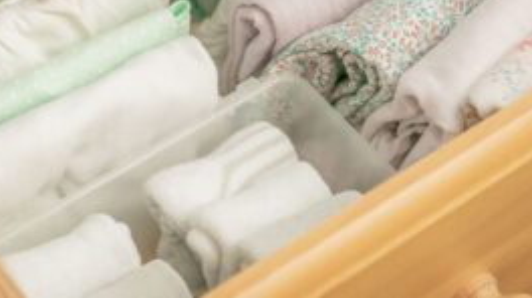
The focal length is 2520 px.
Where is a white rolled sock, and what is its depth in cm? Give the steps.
Location: (250, 216)
Endpoints: (196, 256), (317, 172)
Span in the image = sqrt((317 - 196)^2 + (256 - 172)^2) = 147 px
Actual span ≈ 8.5 cm
Distance from the camera = focal length * actual span / span in the image = 2520 * 8.5 / 147 = 145.7 cm
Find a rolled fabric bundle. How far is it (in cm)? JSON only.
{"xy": [422, 11], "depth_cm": 156.6}
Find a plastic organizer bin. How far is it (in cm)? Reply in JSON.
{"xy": [196, 143], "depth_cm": 153.3}
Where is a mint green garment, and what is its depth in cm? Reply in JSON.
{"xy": [51, 79], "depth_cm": 152.3}
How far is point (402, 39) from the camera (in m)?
1.553
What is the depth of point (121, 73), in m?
1.522
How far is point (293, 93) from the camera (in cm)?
156.0
